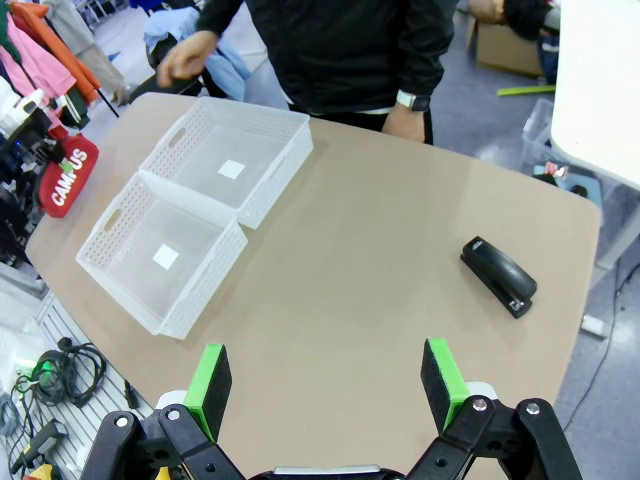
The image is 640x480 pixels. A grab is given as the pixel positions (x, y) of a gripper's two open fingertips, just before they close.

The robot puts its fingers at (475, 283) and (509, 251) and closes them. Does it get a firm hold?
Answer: Yes

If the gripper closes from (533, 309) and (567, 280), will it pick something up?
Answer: No

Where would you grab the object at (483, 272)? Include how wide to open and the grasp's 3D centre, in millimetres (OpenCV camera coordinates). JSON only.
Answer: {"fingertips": [[482, 292], [519, 260]], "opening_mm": 71, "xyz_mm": [235, 38, 430]}

